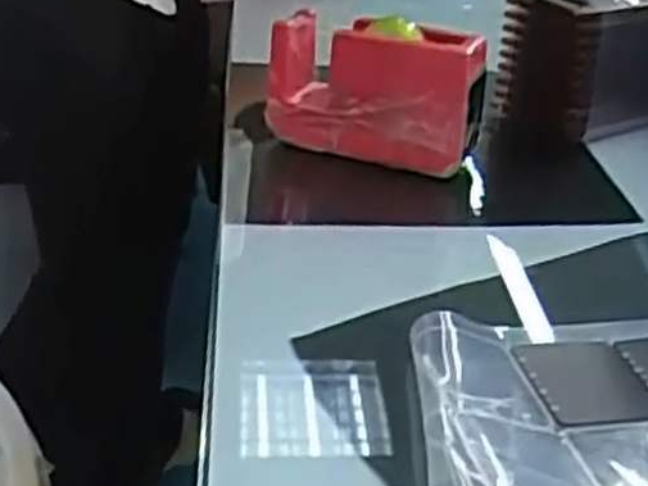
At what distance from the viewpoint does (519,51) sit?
0.700m

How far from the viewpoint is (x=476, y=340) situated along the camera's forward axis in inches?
17.90

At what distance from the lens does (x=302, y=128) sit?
638 mm

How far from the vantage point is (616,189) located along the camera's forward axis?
71.8 cm

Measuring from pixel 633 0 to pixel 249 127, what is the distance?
2.350 feet

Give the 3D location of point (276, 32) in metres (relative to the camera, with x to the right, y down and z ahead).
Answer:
(-0.030, -0.132, 0.620)

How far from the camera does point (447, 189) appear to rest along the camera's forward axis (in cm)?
61.2

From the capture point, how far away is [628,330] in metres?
0.475

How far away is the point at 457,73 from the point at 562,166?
14.6cm

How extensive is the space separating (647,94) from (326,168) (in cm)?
23.9

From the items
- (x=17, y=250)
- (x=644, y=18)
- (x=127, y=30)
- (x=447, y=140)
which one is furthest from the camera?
(x=17, y=250)

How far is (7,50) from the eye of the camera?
3.721 ft

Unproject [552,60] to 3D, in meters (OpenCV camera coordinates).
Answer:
(0.156, -0.124, 0.674)

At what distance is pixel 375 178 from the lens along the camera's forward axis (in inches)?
25.25

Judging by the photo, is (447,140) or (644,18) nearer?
(447,140)

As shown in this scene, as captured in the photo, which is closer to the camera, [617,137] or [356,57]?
[356,57]

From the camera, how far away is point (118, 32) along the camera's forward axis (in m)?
1.072

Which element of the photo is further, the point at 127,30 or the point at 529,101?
the point at 127,30

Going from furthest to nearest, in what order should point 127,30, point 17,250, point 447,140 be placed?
point 17,250 → point 127,30 → point 447,140

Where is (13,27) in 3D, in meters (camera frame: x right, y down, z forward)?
(-0.341, -0.237, 1.096)

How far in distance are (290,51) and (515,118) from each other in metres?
0.183

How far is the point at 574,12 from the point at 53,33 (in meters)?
0.627

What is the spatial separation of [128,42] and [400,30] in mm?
542
